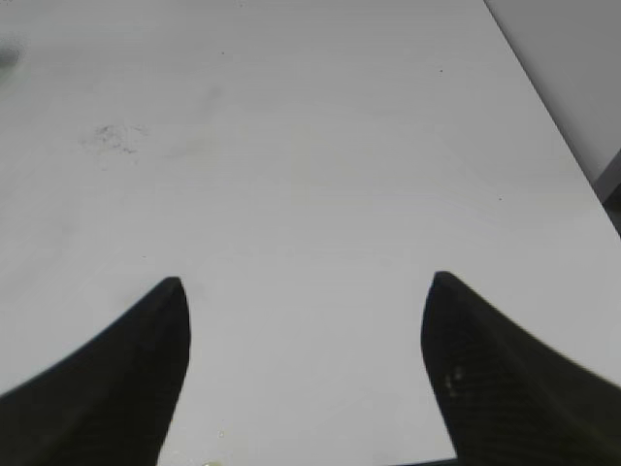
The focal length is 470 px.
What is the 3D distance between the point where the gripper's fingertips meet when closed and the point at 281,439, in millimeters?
215

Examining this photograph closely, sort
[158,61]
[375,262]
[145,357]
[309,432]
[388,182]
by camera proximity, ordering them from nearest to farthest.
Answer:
[145,357]
[309,432]
[375,262]
[388,182]
[158,61]

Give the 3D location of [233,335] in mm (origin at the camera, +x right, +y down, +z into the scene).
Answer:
(-57, 86, 342)

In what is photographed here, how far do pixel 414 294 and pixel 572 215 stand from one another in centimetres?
15.7

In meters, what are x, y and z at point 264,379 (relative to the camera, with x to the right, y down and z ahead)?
(-0.033, 0.111, 0.324)

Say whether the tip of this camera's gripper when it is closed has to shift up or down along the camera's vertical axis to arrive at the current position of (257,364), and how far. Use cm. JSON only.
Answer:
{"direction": "down", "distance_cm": 7.8}

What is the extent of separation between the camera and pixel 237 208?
408mm

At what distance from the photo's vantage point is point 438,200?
0.409 meters

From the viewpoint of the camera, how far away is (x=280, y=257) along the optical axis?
0.379m

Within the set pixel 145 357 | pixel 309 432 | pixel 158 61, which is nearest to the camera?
pixel 145 357

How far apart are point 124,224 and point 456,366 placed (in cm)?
35.2

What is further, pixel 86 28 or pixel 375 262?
pixel 86 28

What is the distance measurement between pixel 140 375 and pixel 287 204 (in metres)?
0.324

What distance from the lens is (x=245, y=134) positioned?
0.459 m

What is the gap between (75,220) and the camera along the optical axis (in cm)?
40.2

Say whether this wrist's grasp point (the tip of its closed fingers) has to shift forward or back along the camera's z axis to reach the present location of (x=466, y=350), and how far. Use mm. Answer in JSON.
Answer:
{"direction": "back", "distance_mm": 24}

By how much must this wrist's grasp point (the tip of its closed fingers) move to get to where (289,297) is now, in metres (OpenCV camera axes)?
(-0.016, 0.037, 0.237)

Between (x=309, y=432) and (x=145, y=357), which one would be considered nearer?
(x=145, y=357)

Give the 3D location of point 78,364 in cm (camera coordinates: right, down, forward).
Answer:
(-3.9, 2.5, 7.9)

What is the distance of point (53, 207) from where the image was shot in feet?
1.348

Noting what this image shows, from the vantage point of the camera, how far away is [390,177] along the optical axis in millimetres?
425

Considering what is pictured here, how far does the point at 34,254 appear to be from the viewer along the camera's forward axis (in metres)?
0.383

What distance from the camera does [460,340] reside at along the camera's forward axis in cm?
10.0

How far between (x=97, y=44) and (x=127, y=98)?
0.109m

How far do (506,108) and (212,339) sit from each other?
0.353 meters

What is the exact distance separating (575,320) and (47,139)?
1.576ft
